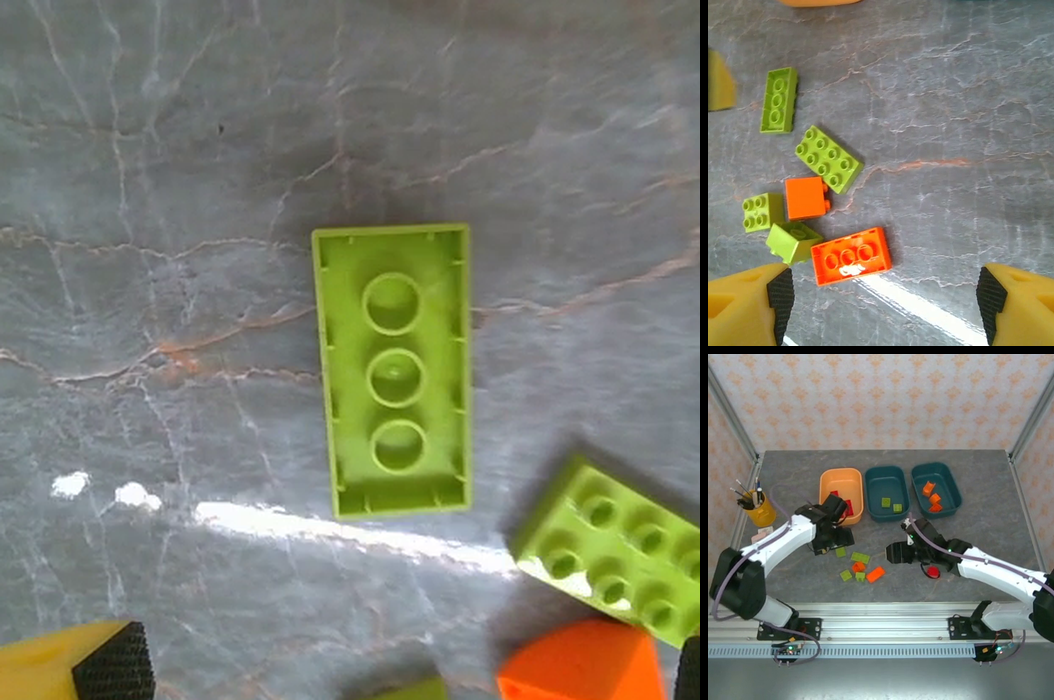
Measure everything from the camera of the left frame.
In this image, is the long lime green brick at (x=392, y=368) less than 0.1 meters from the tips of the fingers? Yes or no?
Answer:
yes
